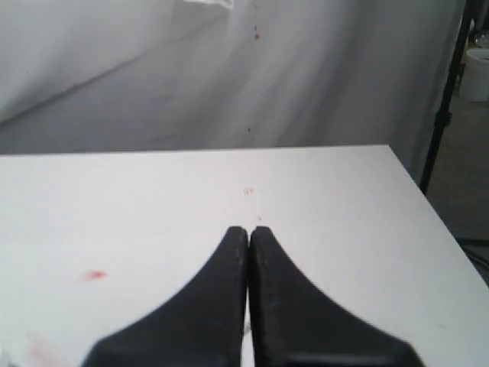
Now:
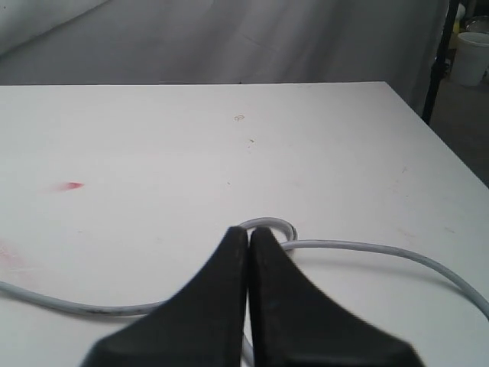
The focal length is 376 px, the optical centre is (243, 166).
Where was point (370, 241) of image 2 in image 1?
hidden
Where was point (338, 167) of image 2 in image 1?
[341, 251]
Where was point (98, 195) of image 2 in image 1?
[122, 288]
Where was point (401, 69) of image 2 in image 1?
[405, 113]
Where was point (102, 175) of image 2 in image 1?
[124, 264]
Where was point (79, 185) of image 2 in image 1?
[103, 274]
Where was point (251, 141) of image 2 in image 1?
[260, 220]
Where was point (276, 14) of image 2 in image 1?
[283, 68]
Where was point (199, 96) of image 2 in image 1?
[211, 166]
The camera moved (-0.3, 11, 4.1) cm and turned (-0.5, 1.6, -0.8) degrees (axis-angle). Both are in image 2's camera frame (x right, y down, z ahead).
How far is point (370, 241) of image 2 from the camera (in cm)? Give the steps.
Match in image 1: hidden, so can't triangulate
Estimated depth ~ 36.5 cm
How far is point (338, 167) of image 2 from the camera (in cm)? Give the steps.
Match in image 1: (341, 251)
Lens distortion: small
Corrected for the turn = (341, 251) rotated by (0.5, -1.6, 0.8) degrees = (329, 248)
Parallax in y = 248 - 167 = 81 px
Pixels from centre = 248 - 166 = 82 px
Depth = (focal length * move down - pixels from centre * move ahead) / parallax = (376 * 11 - 82 * 4.1) / 81 = (4136 - 336.2) / 81 = 3799.8 / 81 = 46.9 cm
